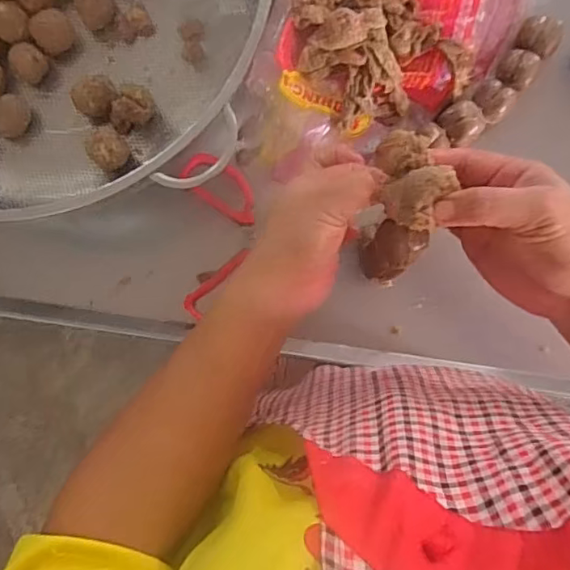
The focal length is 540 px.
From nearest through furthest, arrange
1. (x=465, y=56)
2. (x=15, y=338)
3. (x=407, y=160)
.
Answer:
(x=407, y=160)
(x=465, y=56)
(x=15, y=338)

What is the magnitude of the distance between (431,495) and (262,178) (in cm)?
31.7

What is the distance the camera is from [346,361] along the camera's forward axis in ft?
1.504

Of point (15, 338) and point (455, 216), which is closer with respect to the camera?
point (455, 216)

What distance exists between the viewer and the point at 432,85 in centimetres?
45.7

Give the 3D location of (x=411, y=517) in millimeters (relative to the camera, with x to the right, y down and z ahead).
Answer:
(53, 99, 233)

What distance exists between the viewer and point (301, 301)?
13.51 inches

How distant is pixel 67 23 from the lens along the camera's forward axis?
0.475 metres

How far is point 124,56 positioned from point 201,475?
15.05 inches

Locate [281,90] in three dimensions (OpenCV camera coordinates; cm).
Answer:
(-0.3, -16.1, 44.6)

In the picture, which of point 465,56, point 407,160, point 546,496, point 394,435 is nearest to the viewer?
point 546,496

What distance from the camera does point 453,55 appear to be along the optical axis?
44.7 centimetres

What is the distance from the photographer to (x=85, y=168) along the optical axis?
0.492 meters

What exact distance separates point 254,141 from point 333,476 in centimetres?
31.2

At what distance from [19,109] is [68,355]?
0.919m

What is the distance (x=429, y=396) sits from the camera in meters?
0.339

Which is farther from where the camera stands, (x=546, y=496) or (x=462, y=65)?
(x=462, y=65)

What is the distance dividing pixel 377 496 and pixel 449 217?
6.20 inches

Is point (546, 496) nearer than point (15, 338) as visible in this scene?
Yes

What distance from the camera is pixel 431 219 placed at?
31.4 centimetres

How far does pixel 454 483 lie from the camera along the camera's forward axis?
0.259 m

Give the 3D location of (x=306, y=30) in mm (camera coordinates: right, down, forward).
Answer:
(18, -210, 447)

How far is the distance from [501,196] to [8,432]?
132.0 centimetres
